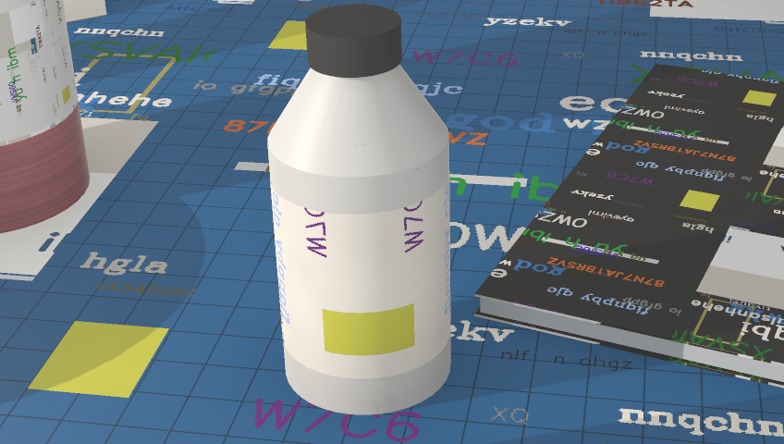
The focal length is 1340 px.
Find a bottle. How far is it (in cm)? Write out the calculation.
Location: (361, 221)
Edge pixels: (273, 210), (449, 208)
Apparent span = √((449 - 273)² + (210 - 208)²) = 176 px
Physical span ≈ 5.8 cm
Distance = focal length × physical span / apparent span = 1340 × 5.8 / 176 = 44.2 cm
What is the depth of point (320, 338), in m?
0.446
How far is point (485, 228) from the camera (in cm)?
56.7
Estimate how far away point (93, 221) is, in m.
0.582
